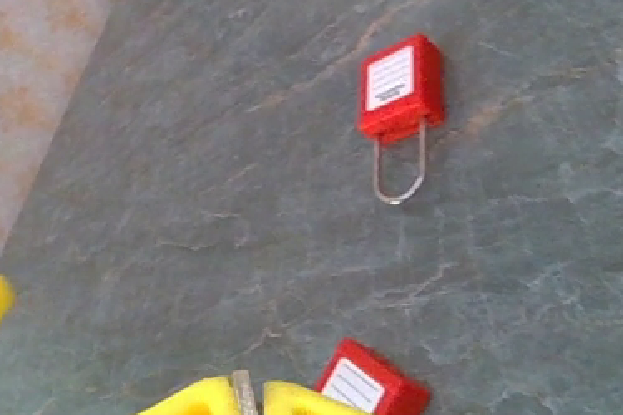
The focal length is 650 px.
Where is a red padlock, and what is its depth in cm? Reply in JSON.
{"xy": [404, 102], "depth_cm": 31.0}
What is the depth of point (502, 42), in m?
0.308
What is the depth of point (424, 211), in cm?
29.8
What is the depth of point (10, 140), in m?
0.767
